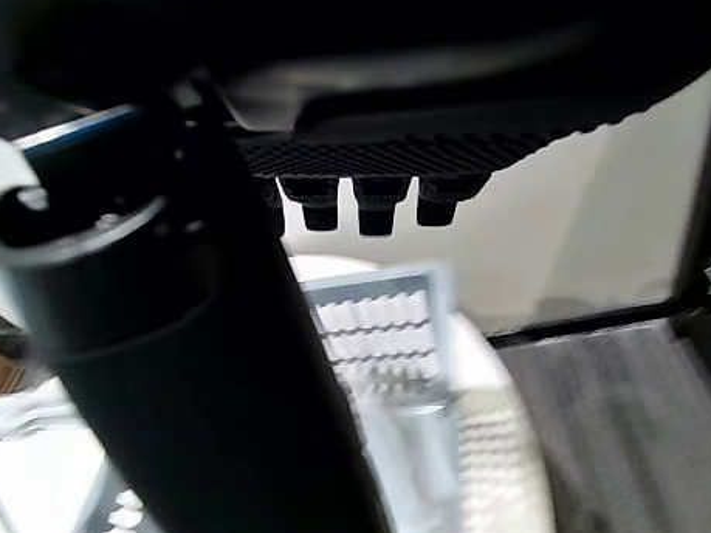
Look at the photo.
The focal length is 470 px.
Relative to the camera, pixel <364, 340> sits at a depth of four hundred fifty-one millimetres.
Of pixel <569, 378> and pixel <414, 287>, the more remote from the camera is pixel <569, 378>.
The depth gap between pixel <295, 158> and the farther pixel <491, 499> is three hundred seventy-six millimetres.
